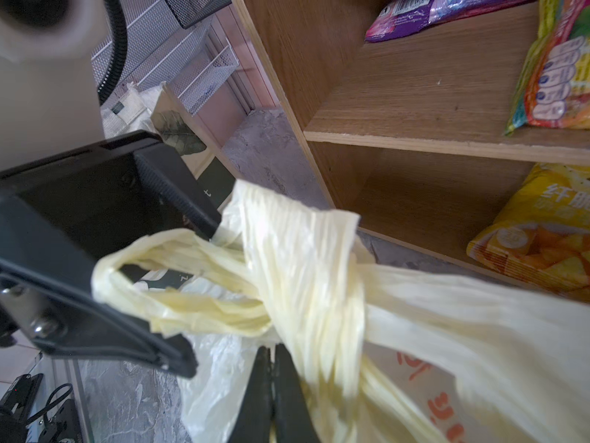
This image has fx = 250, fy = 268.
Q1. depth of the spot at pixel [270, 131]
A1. It's roughly 61.8 cm from the lens.

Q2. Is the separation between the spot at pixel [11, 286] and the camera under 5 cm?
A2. No.

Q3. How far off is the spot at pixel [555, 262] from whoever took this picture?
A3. It's 22.9 cm away.

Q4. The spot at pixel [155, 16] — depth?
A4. The spot at pixel [155, 16] sits about 43.3 cm away.

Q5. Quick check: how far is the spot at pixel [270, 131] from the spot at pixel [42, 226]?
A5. Straight line: 58.8 cm.

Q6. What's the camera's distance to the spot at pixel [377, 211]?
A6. Roughly 34.7 cm from the viewpoint.

